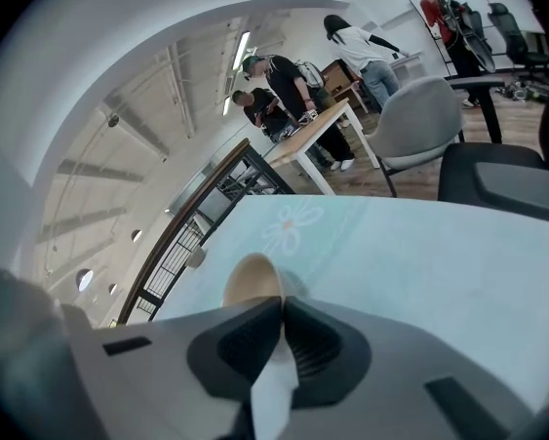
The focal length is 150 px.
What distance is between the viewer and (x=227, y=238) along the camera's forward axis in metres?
0.538

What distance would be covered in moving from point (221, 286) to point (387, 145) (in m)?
0.753

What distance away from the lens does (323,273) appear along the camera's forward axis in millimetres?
157

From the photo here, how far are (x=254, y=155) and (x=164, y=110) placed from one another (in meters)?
4.247

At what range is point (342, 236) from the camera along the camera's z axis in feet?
0.560

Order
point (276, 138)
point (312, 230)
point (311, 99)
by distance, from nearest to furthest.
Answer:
point (312, 230) → point (311, 99) → point (276, 138)

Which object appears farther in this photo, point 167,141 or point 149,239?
point 149,239

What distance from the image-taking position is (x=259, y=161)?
0.969 metres

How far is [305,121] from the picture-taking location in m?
1.278

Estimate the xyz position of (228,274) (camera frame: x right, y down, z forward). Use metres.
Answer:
(-0.112, 0.131, 0.336)

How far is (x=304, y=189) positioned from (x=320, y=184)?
4.503 ft

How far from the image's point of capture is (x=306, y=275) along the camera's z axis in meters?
0.172

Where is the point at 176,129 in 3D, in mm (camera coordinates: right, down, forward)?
(-3360, -3084, 4087)

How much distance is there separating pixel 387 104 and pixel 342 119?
3293 mm

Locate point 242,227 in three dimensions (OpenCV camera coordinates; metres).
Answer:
(-0.109, 0.026, 0.494)

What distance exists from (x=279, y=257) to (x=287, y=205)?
0.147m

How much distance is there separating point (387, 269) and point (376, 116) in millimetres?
3365

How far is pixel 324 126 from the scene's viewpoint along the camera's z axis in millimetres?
926

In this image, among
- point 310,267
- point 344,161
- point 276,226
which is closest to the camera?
point 310,267

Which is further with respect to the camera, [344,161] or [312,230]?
[344,161]

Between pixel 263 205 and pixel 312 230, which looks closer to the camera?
pixel 312 230

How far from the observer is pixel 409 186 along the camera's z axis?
90.8 centimetres

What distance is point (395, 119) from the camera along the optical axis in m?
0.344
